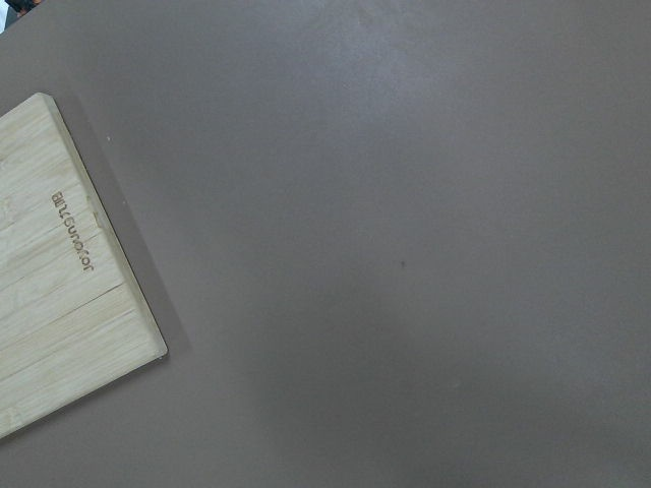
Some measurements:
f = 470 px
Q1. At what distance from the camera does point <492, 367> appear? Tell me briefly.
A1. Estimated at 33.6 cm.

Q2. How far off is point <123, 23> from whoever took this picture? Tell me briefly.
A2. 39.5 cm from the camera.

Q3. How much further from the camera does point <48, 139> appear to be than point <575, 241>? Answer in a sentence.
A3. Depth difference is 6.2 cm.

